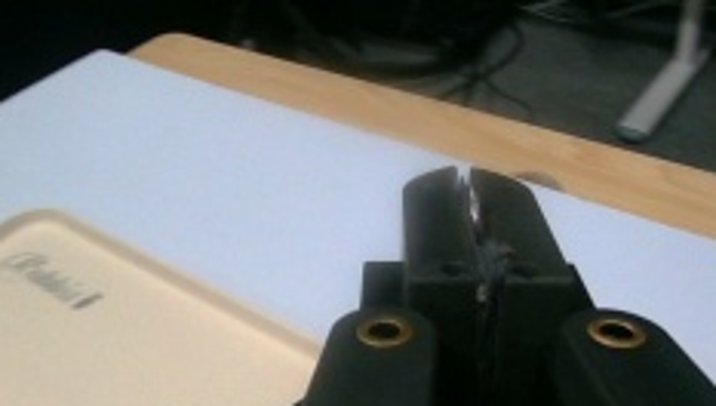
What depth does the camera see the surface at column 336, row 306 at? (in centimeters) 44.4 centimeters, roughly.
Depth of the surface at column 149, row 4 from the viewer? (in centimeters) It's 138.4 centimeters away.
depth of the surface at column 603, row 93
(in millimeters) The camera is 1698 millimeters from the surface at column 603, row 93.
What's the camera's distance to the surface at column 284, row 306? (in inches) It's about 17.7 inches away.
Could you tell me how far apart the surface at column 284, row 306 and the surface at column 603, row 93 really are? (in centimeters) About 146.8 centimeters, straight-line.
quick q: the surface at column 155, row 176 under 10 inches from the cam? no
